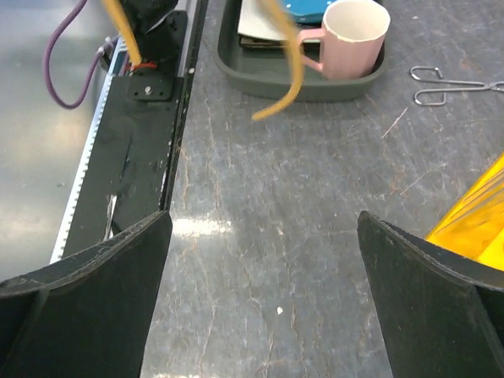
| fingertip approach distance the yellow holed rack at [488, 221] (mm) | 108 |
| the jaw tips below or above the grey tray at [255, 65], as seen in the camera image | below |
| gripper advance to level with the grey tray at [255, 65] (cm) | 40 |
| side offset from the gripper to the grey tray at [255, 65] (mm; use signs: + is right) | -16 |
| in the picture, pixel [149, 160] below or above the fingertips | above |
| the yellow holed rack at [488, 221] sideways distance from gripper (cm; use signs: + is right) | 24 |
